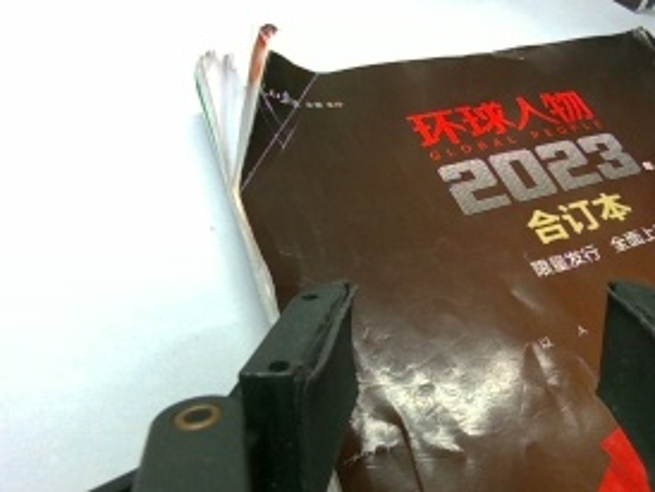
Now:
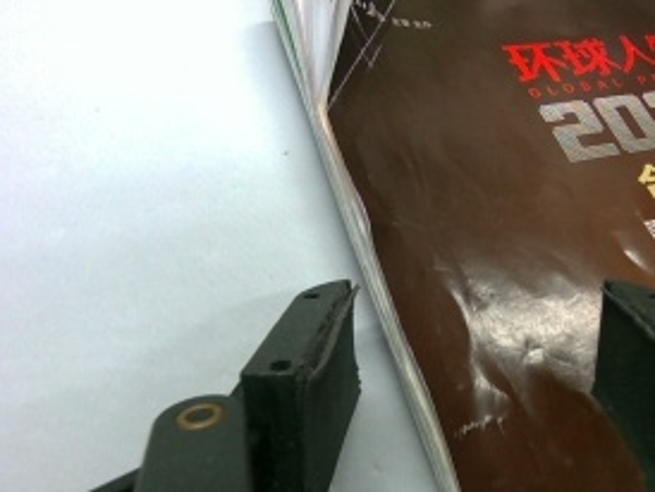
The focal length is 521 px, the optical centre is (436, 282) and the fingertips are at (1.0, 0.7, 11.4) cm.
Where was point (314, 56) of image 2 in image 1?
[228, 144]
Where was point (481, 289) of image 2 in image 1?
[377, 335]
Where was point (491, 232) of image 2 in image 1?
[388, 284]
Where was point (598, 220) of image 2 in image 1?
[488, 265]
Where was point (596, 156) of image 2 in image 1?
[489, 207]
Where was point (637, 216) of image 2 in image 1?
[524, 257]
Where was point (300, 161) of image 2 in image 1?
[224, 235]
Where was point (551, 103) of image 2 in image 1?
[449, 164]
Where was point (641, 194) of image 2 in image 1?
[530, 238]
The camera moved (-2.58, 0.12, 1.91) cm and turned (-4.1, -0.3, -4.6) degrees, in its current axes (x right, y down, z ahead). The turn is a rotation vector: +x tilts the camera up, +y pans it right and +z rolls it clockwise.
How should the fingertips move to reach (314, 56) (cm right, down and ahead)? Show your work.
Match in image 1: (228, 144)
Lens distortion: small
Corrected for the turn = (228, 144) rotated by (4.1, 0.3, 4.6) degrees = (240, 87)
Parallax in x = 240 - 314 = -74 px
Pixels from centre = 240 - 436 = -196 px
Depth = (focal length * move right - pixels from centre * move ahead) / parallax = (521 * (-2.58) - (-196) * 1.91) / (-74) = (-1344.18 - (-374.36)) / (-74) = -969.82 / (-74) = 13.1 cm
Right of the camera = (x - centre x) * depth / focal length = (314 - 436) * 13.1 / 521 = -3.1 cm
Down from the camera = (y - centre y) * depth / focal length = (56 - 282) * 13.1 / 521 = -5.7 cm
Offset = (right, down, depth) - fingertips = (-3.1, -5.7, 13.1) - (1.0, 0.7, 11.4) = (-4.1, -6.4, 1.7) cm
Between the fingers? no
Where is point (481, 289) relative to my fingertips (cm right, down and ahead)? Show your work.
Match in image 1: (377, 335)
Lens distortion: small
Corrected for the turn = (377, 335) rotated by (4.1, 0.3, 4.6) degrees = (377, 293)
Parallax in x = 377 - 481 = -104 px
Pixels from centre = 377 - 436 = -59 px
Depth = (focal length * move right - pixels from centre * move ahead) / parallax = (521 * (-2.58) - (-59) * 1.91) / (-104) = (-1344.18 - (-112.69)) / (-104) = -1231.49 / (-104) = 11.8 cm
Right of the camera = (x - centre x) * depth / focal length = (481 - 436) * 11.8 / 521 = 1.0 cm
Down from the camera = (y - centre y) * depth / focal length = (289 - 282) * 11.8 / 521 = 0.2 cm
Offset = (right, down, depth) - fingertips = (1.0, 0.2, 11.8) - (1.0, 0.7, 11.4) = (0.0, -0.5, 0.4) cm
Between the fingers? maybe
